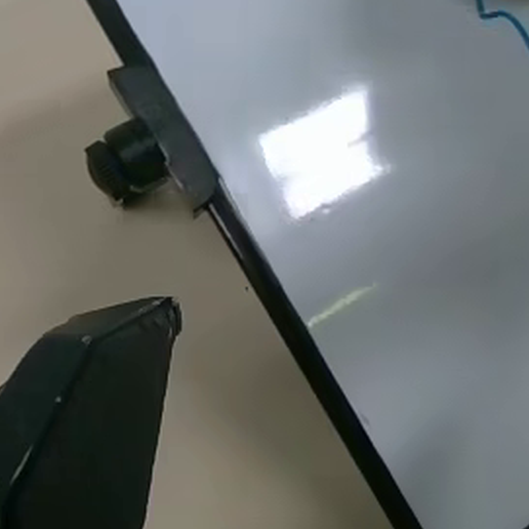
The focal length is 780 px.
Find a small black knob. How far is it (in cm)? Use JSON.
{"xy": [127, 166], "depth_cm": 15.2}
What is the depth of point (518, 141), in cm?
17.9
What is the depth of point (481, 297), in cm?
17.1
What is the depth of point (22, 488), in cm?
6.1
